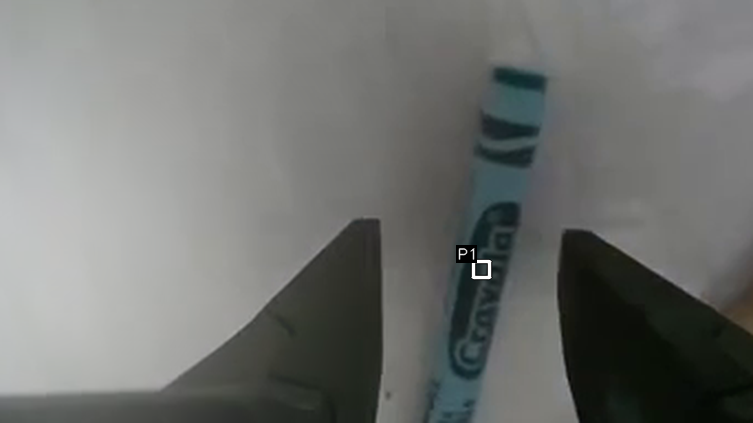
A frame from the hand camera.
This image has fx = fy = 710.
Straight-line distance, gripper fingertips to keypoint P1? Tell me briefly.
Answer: Distance from the fingertips to keypoint P1: 0.6 centimeters.
